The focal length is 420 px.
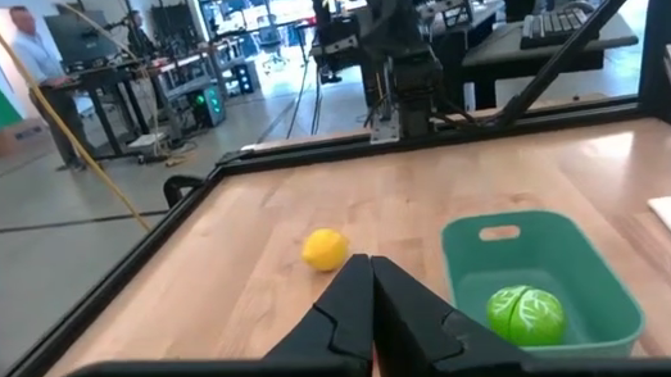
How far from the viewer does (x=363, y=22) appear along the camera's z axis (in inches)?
18.03

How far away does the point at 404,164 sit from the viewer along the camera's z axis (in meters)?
0.647

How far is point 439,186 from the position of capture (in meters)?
0.554

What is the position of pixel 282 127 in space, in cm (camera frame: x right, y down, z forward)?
(-50.2, -57.8, 399.5)

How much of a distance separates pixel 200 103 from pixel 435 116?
4159 millimetres

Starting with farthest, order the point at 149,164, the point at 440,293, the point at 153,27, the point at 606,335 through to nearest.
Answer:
the point at 153,27 → the point at 149,164 → the point at 440,293 → the point at 606,335

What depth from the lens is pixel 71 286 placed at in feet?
6.816

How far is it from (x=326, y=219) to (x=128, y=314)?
0.812 ft

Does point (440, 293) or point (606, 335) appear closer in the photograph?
point (606, 335)

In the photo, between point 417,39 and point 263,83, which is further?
point 263,83

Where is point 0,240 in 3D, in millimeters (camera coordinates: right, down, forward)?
(-2322, 361, 2837)

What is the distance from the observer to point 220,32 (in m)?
4.712

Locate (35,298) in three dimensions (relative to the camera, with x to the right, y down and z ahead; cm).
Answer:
(-150.4, 55.0, 203.9)

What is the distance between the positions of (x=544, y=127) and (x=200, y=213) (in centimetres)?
55.4

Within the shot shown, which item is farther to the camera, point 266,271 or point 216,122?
point 216,122

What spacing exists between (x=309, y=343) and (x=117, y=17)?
16.324ft

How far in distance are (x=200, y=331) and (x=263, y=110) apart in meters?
4.587

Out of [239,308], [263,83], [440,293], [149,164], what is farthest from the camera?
[263,83]

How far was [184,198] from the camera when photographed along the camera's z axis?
0.654 meters

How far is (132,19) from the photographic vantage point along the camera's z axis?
12.337 ft

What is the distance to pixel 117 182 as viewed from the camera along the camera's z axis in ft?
11.547

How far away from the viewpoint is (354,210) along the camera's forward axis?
0.539 m

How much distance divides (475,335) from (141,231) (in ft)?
9.017
